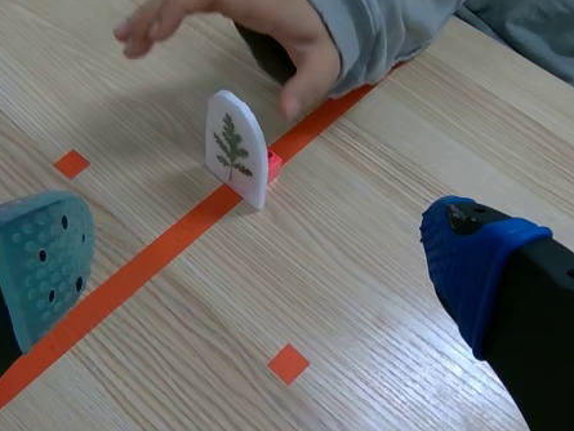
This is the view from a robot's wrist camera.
The distance from the camera to pixel (338,120) comes out to 42.9 cm.
Of the pair pixel (10,247) and pixel (450,89), the one farther out is pixel (450,89).
Pixel (138,385) sits 30.6 cm from the camera.
The distance from the camera to pixel (172,363) is 31.4 cm.
The z-distance from the camera to pixel (155,285) is 33.8 cm.
The depth of pixel (397,115) is 44.0 cm.
The segment joining pixel (450,89) and pixel (10,247) has a length of 43.8 cm.
